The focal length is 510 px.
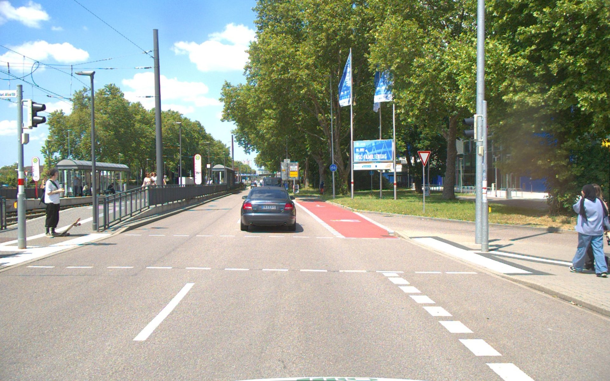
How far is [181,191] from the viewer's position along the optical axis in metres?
30.1

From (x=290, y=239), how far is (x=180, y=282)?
644 centimetres

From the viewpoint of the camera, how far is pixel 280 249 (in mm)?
11997

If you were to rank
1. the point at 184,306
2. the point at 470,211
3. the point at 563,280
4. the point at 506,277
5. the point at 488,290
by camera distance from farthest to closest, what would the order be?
1. the point at 470,211
2. the point at 506,277
3. the point at 563,280
4. the point at 488,290
5. the point at 184,306

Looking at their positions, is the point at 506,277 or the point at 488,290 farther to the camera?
the point at 506,277

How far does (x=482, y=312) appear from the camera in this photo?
20.5ft

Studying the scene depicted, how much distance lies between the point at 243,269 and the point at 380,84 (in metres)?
31.1

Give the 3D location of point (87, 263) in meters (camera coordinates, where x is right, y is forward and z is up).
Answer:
(-4.22, 9.72, -1.36)

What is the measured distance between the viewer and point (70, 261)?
980cm

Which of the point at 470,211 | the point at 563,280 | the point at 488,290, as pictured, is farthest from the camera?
the point at 470,211

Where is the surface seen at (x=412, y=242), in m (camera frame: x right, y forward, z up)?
(2.81, 14.08, -1.44)

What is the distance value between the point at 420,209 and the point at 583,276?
17.8m

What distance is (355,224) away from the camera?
19650mm

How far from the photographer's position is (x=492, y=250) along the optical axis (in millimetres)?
12606

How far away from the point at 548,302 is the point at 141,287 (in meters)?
5.68

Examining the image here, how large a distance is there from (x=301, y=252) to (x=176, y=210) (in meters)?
15.5

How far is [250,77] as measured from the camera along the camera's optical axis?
5133cm

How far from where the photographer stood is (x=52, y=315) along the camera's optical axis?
583cm

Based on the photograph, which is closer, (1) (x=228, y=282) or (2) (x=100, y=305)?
(2) (x=100, y=305)

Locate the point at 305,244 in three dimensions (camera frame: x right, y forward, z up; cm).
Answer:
(-11, 1298, -139)

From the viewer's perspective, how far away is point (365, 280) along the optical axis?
8.40 m

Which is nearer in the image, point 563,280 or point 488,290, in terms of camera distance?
point 488,290

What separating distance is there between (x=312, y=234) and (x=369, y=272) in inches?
265
